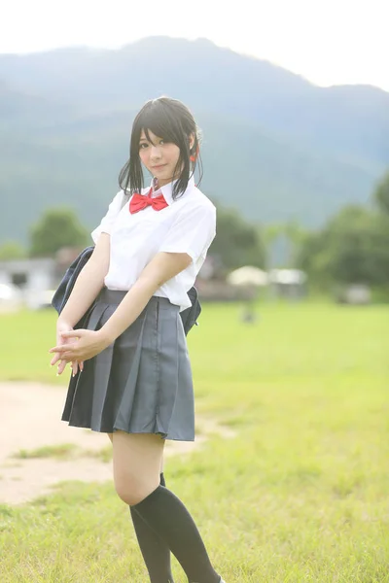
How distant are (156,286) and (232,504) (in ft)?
6.80

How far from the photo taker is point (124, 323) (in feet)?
7.98

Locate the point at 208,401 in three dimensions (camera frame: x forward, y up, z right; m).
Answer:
(8.80, -1.16, 0.15)

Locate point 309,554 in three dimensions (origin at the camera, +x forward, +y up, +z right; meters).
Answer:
(3.38, -1.06, 0.46)

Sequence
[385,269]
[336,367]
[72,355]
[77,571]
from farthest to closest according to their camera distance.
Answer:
[385,269] → [336,367] → [77,571] → [72,355]

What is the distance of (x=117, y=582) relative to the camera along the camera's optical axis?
9.87ft

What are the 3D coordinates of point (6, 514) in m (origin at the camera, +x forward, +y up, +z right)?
(3.78, -1.00, -0.85)

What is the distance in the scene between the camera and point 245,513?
13.3 feet

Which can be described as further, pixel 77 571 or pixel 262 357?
pixel 262 357

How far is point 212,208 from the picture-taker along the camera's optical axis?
2.60m

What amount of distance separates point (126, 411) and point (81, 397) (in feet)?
0.69

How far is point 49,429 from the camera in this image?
662 centimetres

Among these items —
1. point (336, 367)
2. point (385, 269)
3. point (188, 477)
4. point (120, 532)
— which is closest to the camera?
point (120, 532)

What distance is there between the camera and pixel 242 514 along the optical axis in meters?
4.03

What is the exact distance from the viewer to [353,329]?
24.5m

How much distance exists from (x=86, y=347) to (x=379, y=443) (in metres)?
4.28

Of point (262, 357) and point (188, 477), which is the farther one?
point (262, 357)

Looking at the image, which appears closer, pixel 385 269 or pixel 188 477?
pixel 188 477

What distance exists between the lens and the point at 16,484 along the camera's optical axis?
4.60 metres

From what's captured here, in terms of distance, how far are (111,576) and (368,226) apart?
65.1m

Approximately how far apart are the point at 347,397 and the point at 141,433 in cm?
705

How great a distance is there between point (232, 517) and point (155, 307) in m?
1.79

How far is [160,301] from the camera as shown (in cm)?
254
